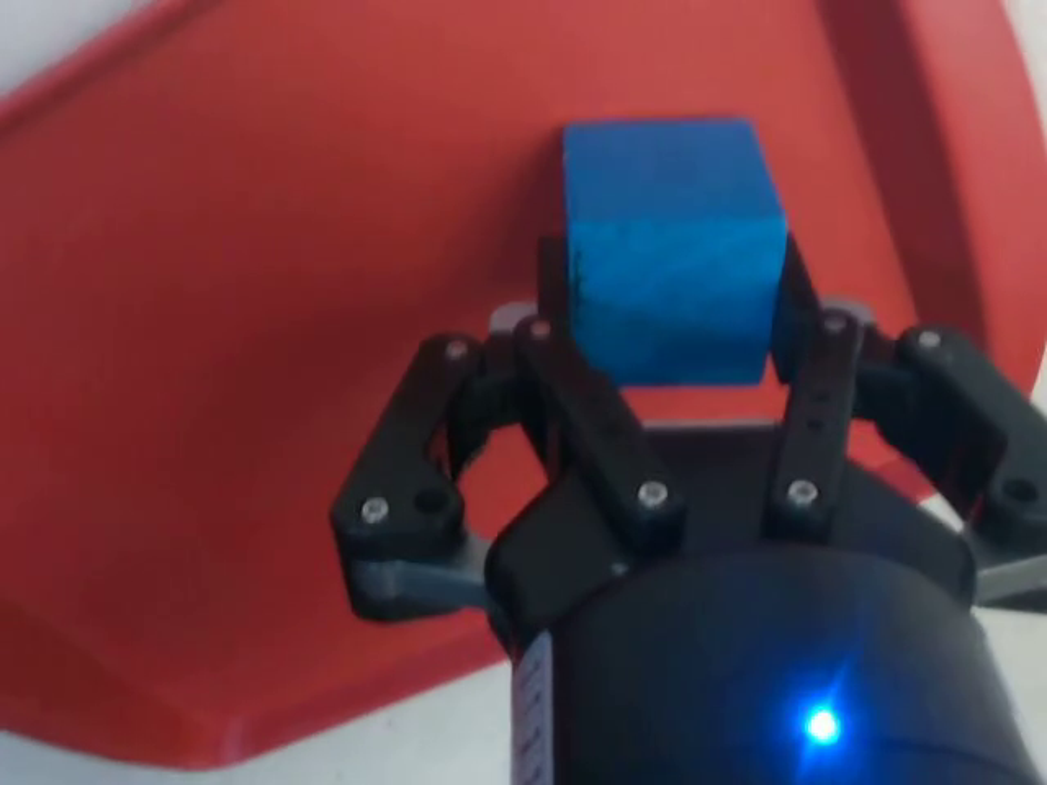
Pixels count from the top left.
The distance from the red tray at [295, 293] to the large blue block at [668, 247] is 124 mm.
Looking at the red tray and the large blue block, the one further back is the red tray.
Side to side, the width of the large blue block is about 45 mm.
